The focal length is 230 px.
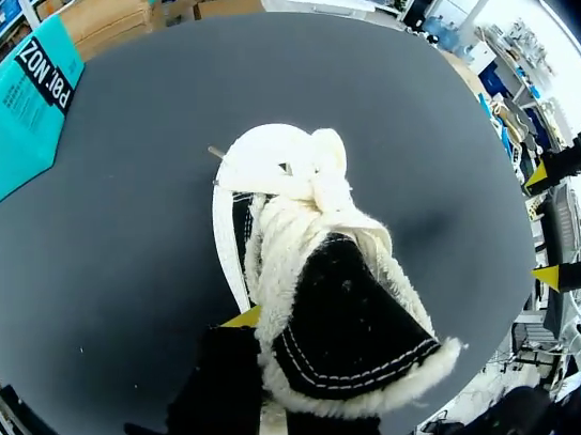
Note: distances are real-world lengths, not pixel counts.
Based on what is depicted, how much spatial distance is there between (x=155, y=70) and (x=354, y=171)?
0.288 m

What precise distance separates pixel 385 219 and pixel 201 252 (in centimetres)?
17.2

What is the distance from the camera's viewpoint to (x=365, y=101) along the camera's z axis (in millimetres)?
250

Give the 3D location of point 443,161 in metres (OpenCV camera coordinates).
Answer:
(0.210, -0.077, 0.252)

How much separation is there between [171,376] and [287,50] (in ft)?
1.328

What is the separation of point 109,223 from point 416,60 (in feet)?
1.874

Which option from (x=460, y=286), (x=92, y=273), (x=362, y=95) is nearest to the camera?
(x=92, y=273)

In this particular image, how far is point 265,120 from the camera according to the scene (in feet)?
0.709

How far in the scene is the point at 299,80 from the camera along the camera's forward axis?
24.1 centimetres

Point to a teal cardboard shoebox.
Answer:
(10,122)

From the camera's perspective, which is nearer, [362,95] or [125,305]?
[125,305]

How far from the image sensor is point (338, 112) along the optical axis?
0.772ft

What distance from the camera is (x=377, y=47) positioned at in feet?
1.007

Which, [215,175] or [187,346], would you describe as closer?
[187,346]

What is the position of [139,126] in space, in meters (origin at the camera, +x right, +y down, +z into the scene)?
(-0.162, -0.101, 0.192)

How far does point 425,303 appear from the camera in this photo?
19.6 centimetres

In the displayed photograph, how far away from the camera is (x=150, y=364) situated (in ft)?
0.448

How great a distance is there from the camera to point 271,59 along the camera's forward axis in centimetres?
24.6
